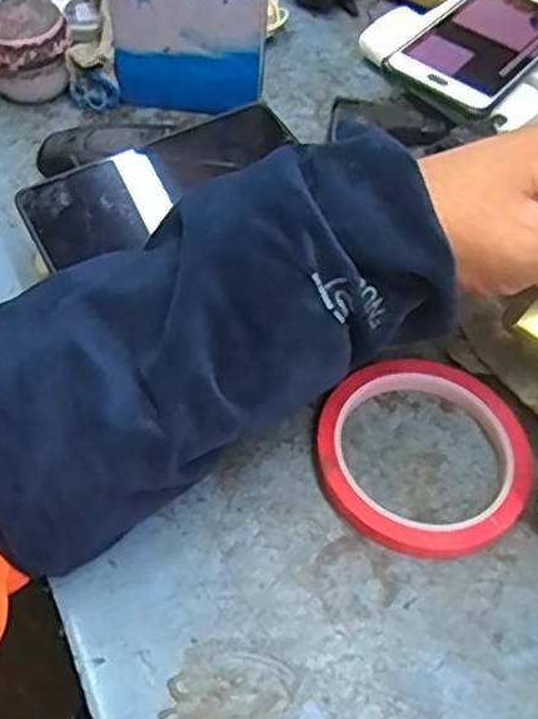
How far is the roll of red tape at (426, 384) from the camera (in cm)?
36.4
